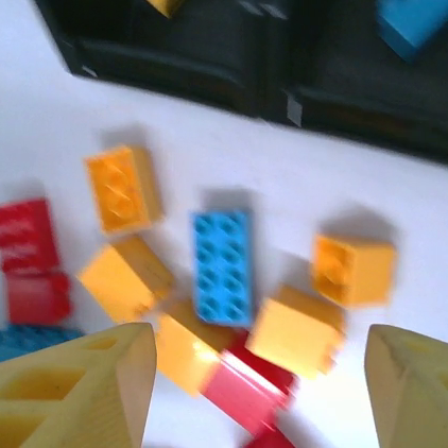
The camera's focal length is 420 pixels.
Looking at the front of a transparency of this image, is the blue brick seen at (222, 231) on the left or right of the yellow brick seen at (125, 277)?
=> Right
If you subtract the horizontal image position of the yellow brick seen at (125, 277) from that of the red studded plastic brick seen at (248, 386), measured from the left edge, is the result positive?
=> Yes
